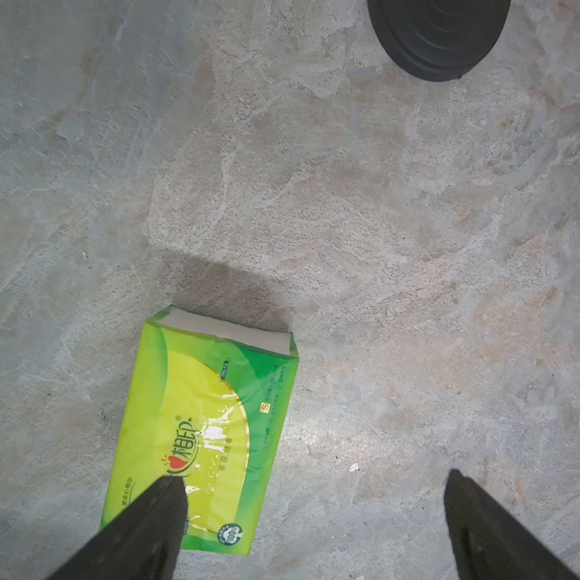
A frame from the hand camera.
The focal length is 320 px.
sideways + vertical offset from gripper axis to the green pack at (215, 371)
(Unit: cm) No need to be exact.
6cm left, then 3cm down
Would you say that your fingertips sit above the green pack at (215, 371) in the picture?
no
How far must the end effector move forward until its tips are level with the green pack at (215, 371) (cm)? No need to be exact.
9cm
